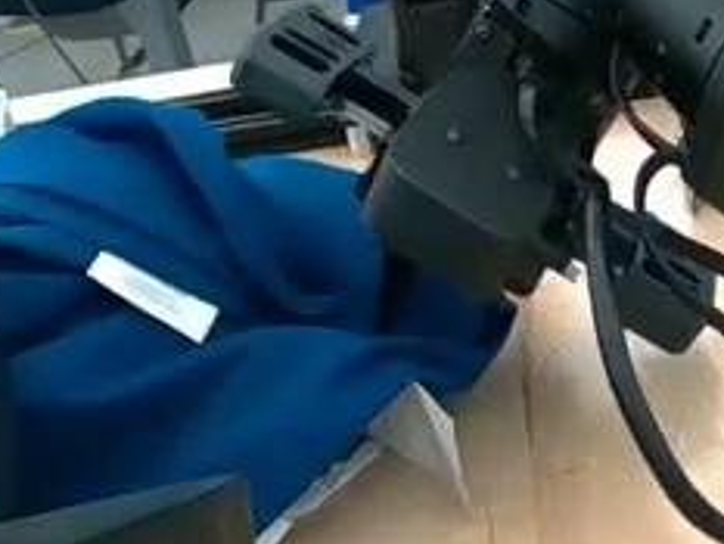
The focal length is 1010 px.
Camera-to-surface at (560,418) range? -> Seen from the camera, the surface at (560,418) lies at a depth of 35.1 cm.
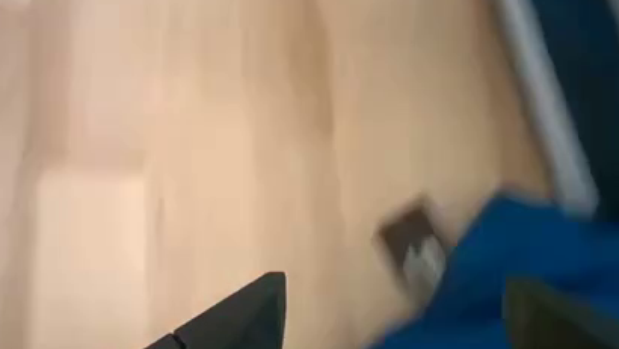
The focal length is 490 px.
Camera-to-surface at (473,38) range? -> Seen from the camera, the surface at (473,38) lies at a depth of 32.5 cm.
